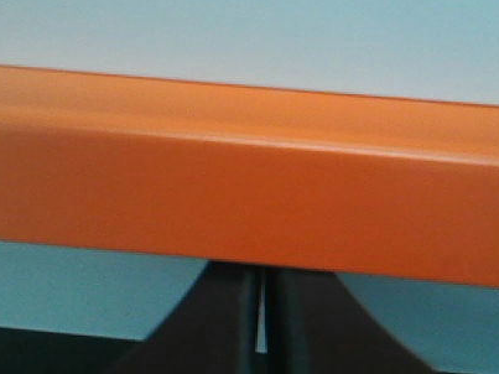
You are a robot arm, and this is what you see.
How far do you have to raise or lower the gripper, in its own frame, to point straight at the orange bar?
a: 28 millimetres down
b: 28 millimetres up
b
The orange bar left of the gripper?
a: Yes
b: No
b
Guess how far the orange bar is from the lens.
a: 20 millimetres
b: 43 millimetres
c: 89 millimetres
c
